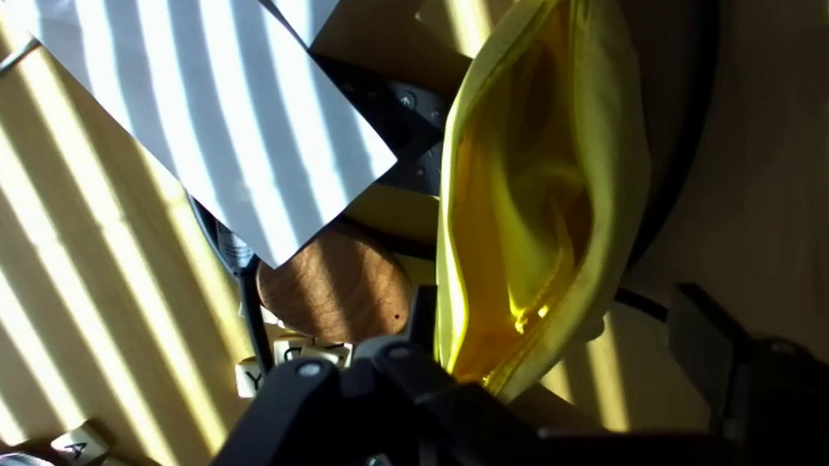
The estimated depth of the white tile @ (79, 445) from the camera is eleven inches.
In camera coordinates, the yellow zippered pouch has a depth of seven inches.
